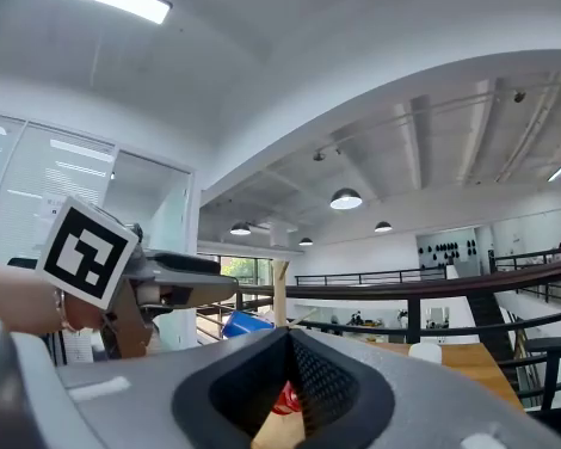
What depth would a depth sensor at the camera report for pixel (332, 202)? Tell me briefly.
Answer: 2.80 metres.
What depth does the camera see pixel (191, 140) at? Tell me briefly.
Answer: Roughly 2.23 metres from the viewpoint.
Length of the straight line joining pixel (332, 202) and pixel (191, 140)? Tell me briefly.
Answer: ~2.24 metres
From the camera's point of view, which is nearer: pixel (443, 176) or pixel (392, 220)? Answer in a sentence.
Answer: The closer one is pixel (443, 176).
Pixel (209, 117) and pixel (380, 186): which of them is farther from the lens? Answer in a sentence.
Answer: That's pixel (380, 186).
